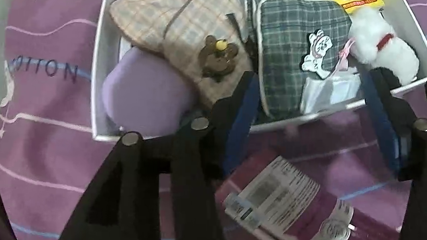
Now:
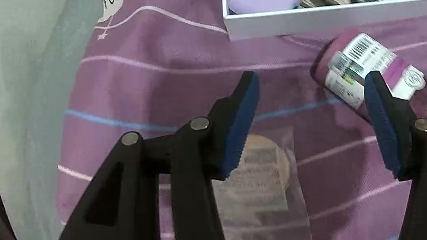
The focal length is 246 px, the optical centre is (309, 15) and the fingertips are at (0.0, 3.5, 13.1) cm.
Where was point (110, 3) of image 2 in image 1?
[8, 81]
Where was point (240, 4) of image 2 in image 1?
[113, 116]
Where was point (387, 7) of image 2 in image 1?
[311, 120]
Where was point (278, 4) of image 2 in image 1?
[156, 122]
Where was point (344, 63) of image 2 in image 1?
[242, 208]
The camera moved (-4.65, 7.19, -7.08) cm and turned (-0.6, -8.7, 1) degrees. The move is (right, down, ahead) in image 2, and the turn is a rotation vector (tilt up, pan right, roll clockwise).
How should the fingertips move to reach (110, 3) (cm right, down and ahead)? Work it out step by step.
In image 1: (8, 81)
Lens distortion: too large to triangulate
Estimated depth: about 18.0 cm
Right of the camera: about -19.2 cm
Down from the camera: about -1.1 cm
Offset = (right, down, depth) - fingertips = (-19.2, -1.1, 18.0) - (0.0, 3.5, 13.1) = (-19.2, -4.6, 4.9) cm
Would closing now pinch that exact spot? no
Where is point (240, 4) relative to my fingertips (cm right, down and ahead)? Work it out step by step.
In image 1: (113, 116)
Lens distortion: too large to triangulate
Estimated depth: about 19.7 cm
Right of the camera: about -5.7 cm
Down from the camera: about -0.9 cm
Offset = (right, down, depth) - fingertips = (-5.7, -0.9, 19.7) - (0.0, 3.5, 13.1) = (-5.7, -4.4, 6.6) cm
Would closing now pinch that exact spot? no
